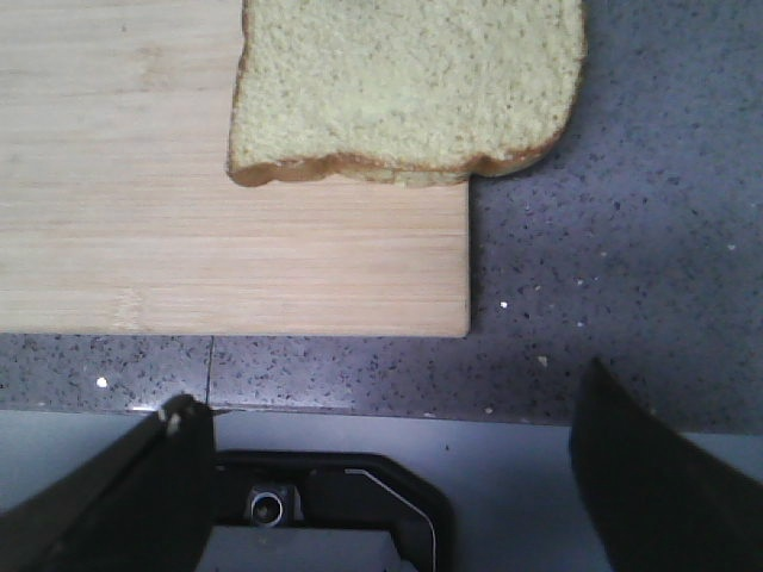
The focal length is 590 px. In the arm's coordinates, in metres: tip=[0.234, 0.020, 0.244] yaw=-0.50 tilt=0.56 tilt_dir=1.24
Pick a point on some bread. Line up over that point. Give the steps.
Bread: at (411, 92)
Where the gripper would land: (425, 406)
Gap right in the picture: about 0.001 m
Gap up in the picture: about 0.125 m
Picture right, in the arm's axes = (cos(yaw), sin(yaw)) = (cos(-0.50), sin(-0.50)) = (0.878, -0.479)
Picture up, in the arm's axes = (-sin(yaw), cos(yaw)) = (0.479, 0.878)
Move = gap right * picture right + gap up * picture up = 0.001 * (0.878, -0.479) + 0.125 * (0.479, 0.878) = (0.061, 0.109) m
Target = tip + move = (0.234, 0.020) + (0.061, 0.109) = (0.295, 0.129) m
Length of the move = sqrt(0.061^2 + 0.109^2) = 0.125 m
Lined up before moving (within 0.02 m)? 0.125 >= 0.02, so no
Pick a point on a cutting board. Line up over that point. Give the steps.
Cutting board: at (131, 235)
Where the gripper would land: (425, 406)
Gap right in the picture: about -0.124 m
Gap up in the picture: about 0.076 m
Picture right, in the arm's axes = (cos(yaw), sin(yaw)) = (cos(-0.50), sin(-0.50)) = (0.878, -0.479)
Picture up, in the arm's axes = (-sin(yaw), cos(yaw)) = (0.479, 0.878)
Move = gap right * picture right + gap up * picture up = -0.124 * (0.878, -0.479) + 0.076 * (0.479, 0.878) = (-0.072, 0.126) m
Target = tip + move = (0.234, 0.020) + (-0.072, 0.126) = (0.162, 0.146) m
Length of the move = sqrt((-0.072)^2 + 0.126^2) = 0.145 m
Lined up before moving (within 0.02 m)? 0.145 >= 0.02, so no
